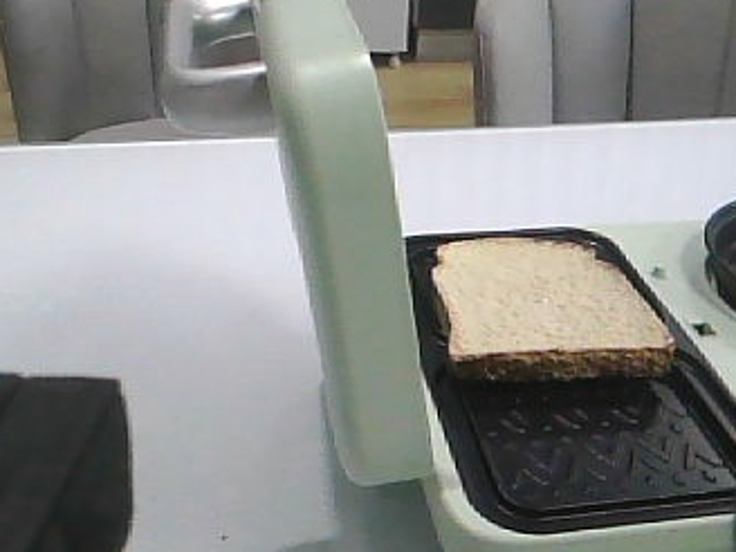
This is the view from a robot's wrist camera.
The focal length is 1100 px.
the spot at column 164, row 330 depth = 65.7 cm
the spot at column 164, row 330–the spot at column 335, row 382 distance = 29.8 cm
nearer item, the spot at column 714, row 160 vs the spot at column 488, row 400 = The spot at column 488, row 400
the spot at column 335, row 382 depth from viewpoint = 37.9 cm
